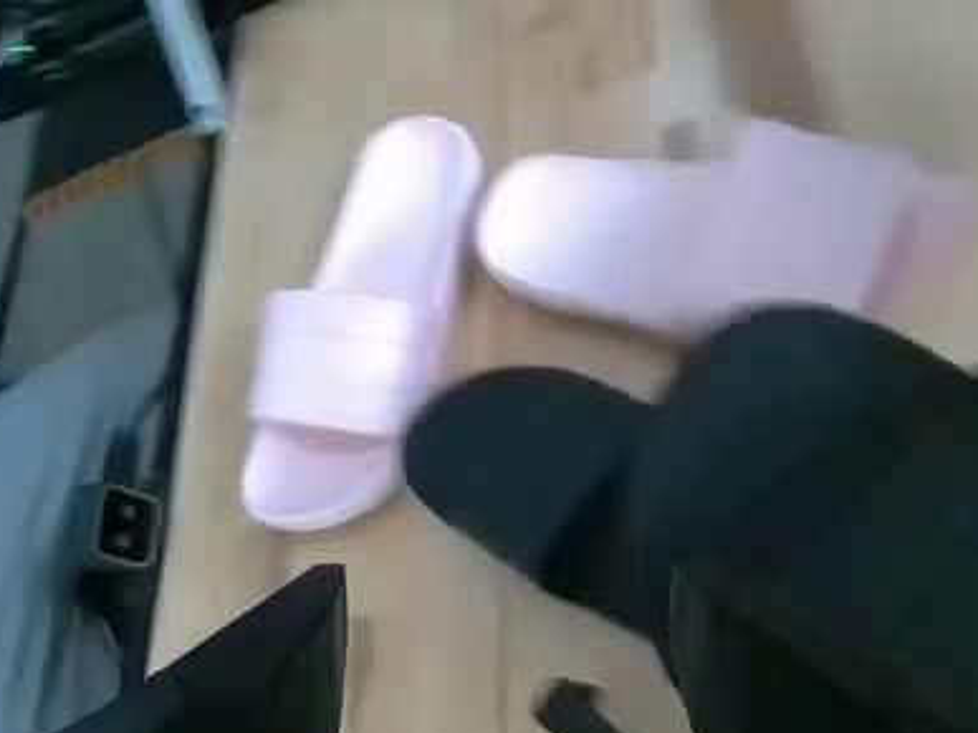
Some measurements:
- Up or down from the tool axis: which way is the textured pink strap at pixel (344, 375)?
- down
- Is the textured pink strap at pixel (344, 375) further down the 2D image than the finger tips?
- no
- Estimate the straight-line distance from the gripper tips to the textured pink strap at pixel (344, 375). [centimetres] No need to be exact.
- 32 cm
